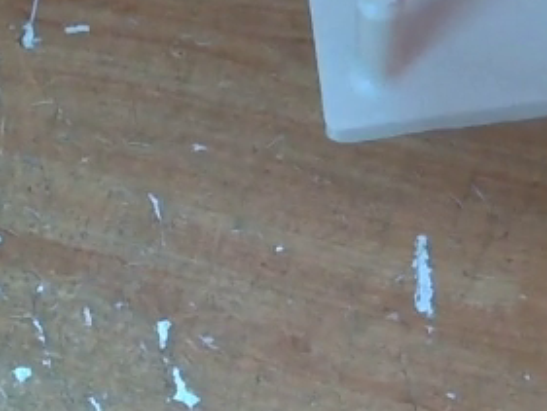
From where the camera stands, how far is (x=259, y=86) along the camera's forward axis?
27.5 centimetres

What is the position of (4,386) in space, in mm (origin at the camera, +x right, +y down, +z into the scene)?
(-93, 62, 266)

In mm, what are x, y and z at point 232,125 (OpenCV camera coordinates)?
(-15, -29, 273)

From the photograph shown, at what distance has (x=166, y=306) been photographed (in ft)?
0.868

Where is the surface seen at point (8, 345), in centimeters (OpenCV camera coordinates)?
(-9.3, 4.9, 26.9)

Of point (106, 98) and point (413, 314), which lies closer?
point (413, 314)

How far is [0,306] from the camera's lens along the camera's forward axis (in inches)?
10.68

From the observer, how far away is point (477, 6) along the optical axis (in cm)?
25.5

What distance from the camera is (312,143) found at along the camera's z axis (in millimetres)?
269

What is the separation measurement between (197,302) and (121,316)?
27 mm

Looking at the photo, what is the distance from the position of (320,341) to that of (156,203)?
0.247 feet

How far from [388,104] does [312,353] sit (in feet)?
0.286

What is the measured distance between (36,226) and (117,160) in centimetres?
3.8

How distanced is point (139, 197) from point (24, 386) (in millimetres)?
76

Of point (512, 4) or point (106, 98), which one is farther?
point (106, 98)

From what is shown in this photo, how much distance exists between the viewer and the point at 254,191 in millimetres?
268

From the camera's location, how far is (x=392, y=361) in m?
0.253

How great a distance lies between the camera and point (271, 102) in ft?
0.896

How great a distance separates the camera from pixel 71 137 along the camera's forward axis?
0.280 meters

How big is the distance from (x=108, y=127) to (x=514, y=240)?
15.0cm
